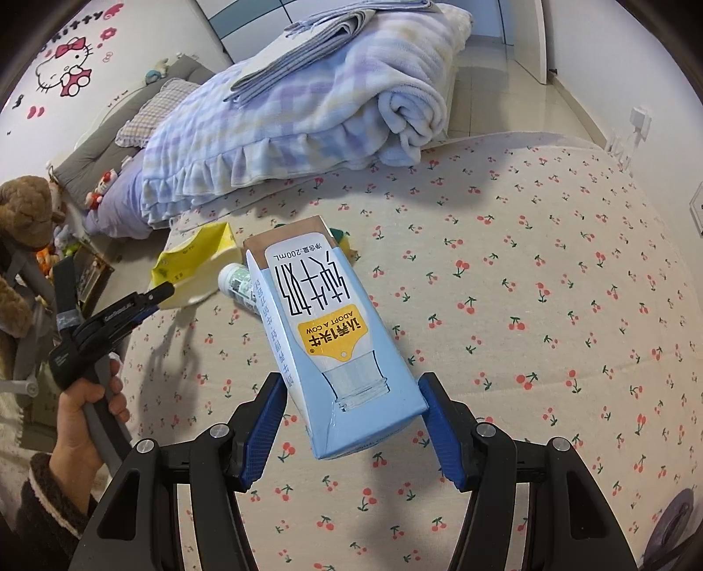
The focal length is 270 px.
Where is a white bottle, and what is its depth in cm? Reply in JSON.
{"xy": [235, 278], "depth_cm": 24.9}
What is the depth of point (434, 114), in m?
0.197
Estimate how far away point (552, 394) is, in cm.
15.4
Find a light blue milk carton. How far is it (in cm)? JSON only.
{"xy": [350, 383], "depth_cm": 9.9}
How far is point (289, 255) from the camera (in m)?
0.123
